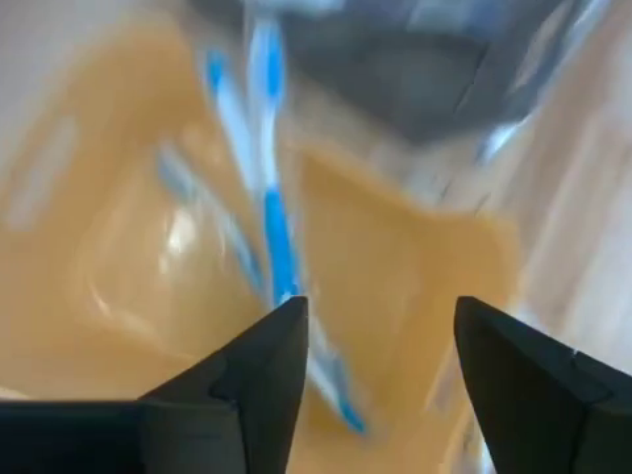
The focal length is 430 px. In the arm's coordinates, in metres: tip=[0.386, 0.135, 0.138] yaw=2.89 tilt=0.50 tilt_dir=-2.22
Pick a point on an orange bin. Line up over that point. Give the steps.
Orange bin: pixel (124, 263)
Spot straight below the gripper: (320, 300)
Gap right in the picture ≈ -0.103 m
Gap up in the picture ≈ 0.020 m
Picture right, in the arm's axes = (cos(yaw), sin(yaw)) = (cos(2.89), sin(2.89)) = (-0.969, 0.249)
Picture up, in the arm's axes = (-sin(yaw), cos(yaw)) = (-0.249, -0.969)
Move = gap right · picture right + gap up · picture up = -0.103 · (-0.969, 0.249) + 0.020 · (-0.249, -0.969) = (0.095, -0.045) m
New position = tip + move = (0.386, 0.135) + (0.095, -0.045) = (0.481, 0.090) m
Distance to move = √(0.095² + (-0.045)²) = 0.105 m
Lined up before moving (within 0.02 m)? 0.105 ≥ 0.02, so no
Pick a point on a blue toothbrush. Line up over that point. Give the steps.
Blue toothbrush: pixel (271, 210)
Spot straight below the gripper: (320, 300)
Gap right in the picture ≈ -0.028 m
Gap up in the picture ≈ 0.042 m
Picture right, in the arm's axes = (cos(yaw), sin(yaw)) = (cos(2.89), sin(2.89)) = (-0.969, 0.249)
Picture up, in the arm's axes = (-sin(yaw), cos(yaw)) = (-0.249, -0.969)
Move = gap right · picture right + gap up · picture up = -0.028 · (-0.969, 0.249) + 0.042 · (-0.249, -0.969) = (0.017, -0.048) m
New position = tip + move = (0.386, 0.135) + (0.017, -0.048) = (0.403, 0.087) m
Distance to move = √(0.017² + (-0.048)²) = 0.051 m
Lined up before moving (within 0.02 m)? 0.051 ≥ 0.02, so no
